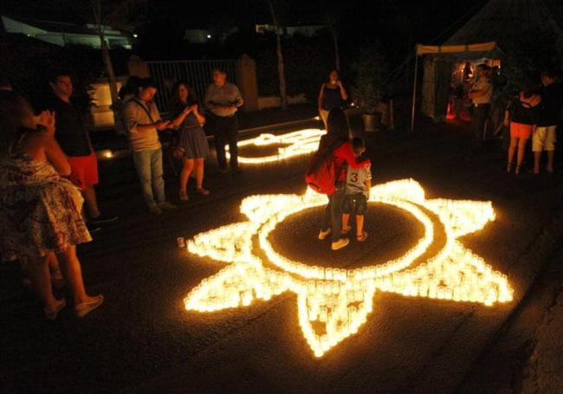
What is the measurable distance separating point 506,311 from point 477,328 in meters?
0.44

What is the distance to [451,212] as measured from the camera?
593cm

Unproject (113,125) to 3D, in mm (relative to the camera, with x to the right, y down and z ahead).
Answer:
(-5724, -2413, 14133)

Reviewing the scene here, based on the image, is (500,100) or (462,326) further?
(500,100)

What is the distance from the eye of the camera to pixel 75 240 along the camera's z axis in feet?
12.5

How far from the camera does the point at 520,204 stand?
246 inches

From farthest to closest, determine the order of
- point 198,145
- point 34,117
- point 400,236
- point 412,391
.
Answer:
point 198,145
point 400,236
point 34,117
point 412,391

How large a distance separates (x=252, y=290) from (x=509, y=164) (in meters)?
5.96

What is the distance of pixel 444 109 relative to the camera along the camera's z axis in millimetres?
13930

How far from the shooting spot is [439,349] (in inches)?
133

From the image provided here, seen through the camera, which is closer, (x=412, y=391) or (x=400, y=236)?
(x=412, y=391)

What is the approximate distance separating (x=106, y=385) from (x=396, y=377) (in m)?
2.21

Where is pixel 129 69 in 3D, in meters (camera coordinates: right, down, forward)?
(-5.33, -4.47, 14.59)

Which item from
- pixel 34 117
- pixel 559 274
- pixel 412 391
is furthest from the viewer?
pixel 559 274

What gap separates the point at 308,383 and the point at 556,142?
291 inches

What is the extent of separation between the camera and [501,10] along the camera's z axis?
13.0 metres

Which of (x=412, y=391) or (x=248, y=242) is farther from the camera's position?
(x=248, y=242)

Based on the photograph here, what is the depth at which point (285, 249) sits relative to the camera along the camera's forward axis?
516 cm

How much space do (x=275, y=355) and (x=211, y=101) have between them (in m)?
5.18

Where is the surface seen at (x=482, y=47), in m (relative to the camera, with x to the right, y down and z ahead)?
(5.02, -3.75, 10.41)

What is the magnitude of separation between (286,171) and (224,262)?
4.08 metres

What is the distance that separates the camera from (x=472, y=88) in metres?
9.27

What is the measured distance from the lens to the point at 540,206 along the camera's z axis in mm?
6156
